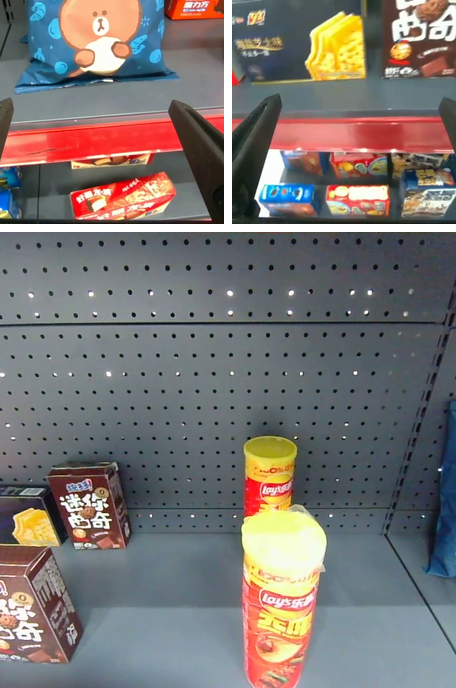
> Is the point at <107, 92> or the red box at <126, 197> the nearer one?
The point at <107, 92>.
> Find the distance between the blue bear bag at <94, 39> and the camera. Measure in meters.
0.251 m.
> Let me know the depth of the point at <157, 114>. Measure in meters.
0.240 m.
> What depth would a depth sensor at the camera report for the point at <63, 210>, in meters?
0.531 m.
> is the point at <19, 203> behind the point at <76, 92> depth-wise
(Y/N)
Y.
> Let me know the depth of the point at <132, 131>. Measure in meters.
0.237 m.
